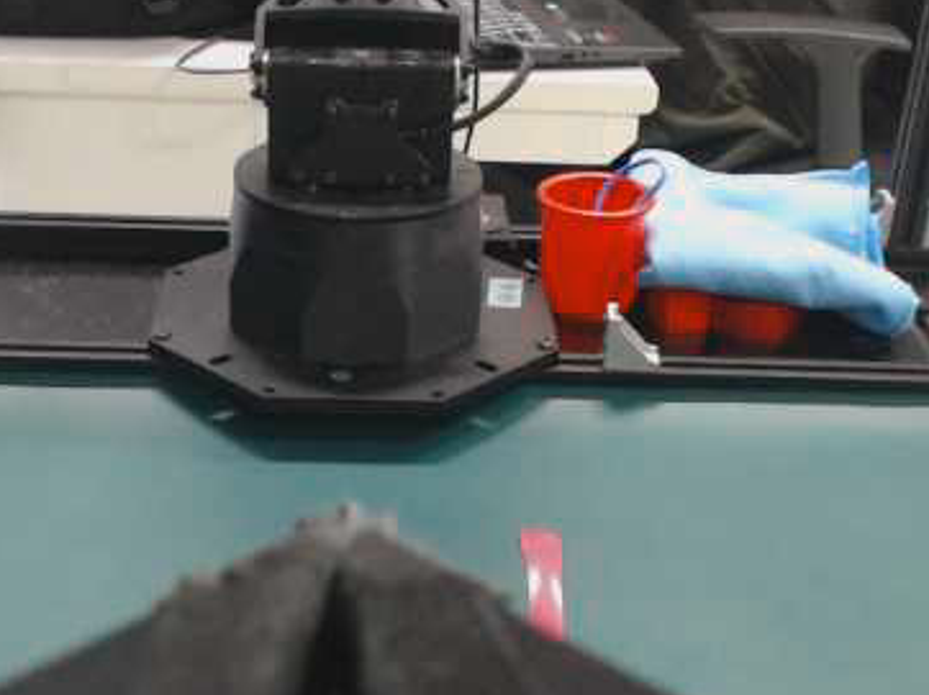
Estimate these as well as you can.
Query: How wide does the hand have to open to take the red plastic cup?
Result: roughly 5.4 cm
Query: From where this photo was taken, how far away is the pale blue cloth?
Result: roughly 84.9 cm
